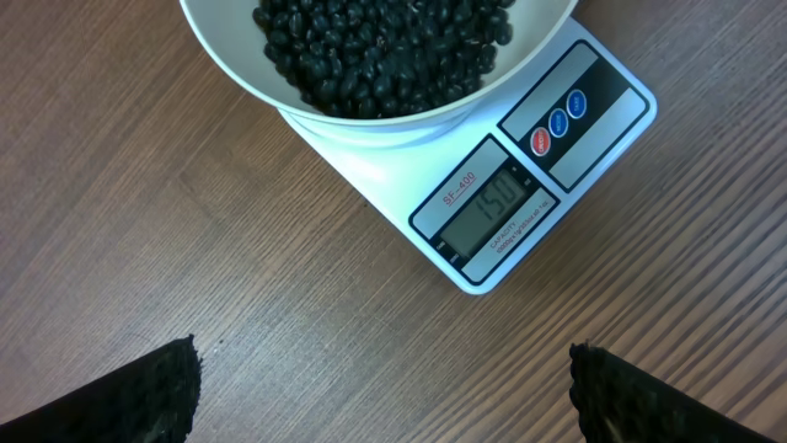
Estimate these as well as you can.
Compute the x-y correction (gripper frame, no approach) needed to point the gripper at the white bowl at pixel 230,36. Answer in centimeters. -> left: 7.3, up: 6.9
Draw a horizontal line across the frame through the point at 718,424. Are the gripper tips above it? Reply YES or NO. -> YES
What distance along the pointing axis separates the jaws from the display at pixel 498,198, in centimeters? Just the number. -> 13.5
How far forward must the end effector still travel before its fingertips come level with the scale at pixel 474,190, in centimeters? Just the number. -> 13.7
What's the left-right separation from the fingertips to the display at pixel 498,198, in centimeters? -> right: 5.8
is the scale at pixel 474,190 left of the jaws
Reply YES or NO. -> NO
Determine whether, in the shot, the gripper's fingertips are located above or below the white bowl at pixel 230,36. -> below
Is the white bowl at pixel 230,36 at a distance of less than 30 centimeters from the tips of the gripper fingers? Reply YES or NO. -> YES
